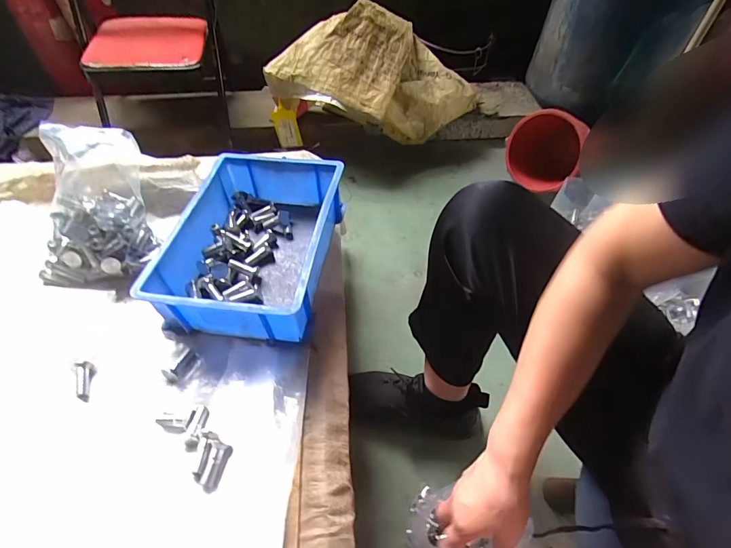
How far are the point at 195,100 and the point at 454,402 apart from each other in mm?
981

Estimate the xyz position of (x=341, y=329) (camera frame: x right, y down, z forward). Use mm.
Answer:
(-30, 69, 483)

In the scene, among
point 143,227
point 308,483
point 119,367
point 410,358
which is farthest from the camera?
point 410,358

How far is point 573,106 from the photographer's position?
1.290 m

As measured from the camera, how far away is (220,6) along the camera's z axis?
1.224 m

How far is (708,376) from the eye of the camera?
23.0 cm

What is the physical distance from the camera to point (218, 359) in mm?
416

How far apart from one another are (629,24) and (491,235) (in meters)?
1.103

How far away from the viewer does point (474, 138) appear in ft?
4.079

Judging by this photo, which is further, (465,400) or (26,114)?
(26,114)

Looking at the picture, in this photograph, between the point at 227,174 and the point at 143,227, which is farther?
the point at 227,174

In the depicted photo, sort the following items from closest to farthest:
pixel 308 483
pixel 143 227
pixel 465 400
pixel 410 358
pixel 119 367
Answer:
pixel 308 483
pixel 119 367
pixel 143 227
pixel 465 400
pixel 410 358

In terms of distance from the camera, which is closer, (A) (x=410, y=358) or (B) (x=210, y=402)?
(B) (x=210, y=402)

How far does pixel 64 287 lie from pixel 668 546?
63.0cm

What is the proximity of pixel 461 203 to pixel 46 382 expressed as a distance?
1.511 ft

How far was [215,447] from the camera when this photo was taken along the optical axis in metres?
0.342

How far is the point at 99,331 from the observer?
0.433 m

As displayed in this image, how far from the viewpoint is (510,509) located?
0.350m

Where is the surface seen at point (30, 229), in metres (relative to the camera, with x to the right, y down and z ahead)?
(-0.429, -0.057, 0.504)

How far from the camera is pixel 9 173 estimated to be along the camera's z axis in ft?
1.957

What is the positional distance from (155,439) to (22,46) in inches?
57.81

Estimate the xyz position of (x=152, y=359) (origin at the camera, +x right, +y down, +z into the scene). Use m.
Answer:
(-0.226, 0.091, 0.418)
